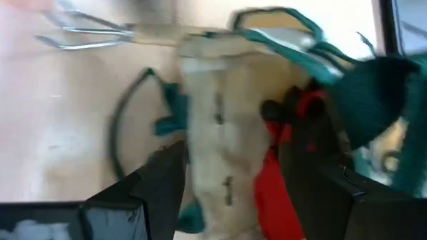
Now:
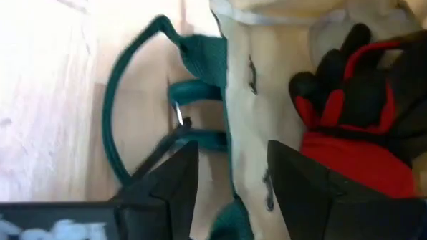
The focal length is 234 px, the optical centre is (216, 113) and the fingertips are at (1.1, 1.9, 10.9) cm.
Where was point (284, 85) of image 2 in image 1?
[254, 111]
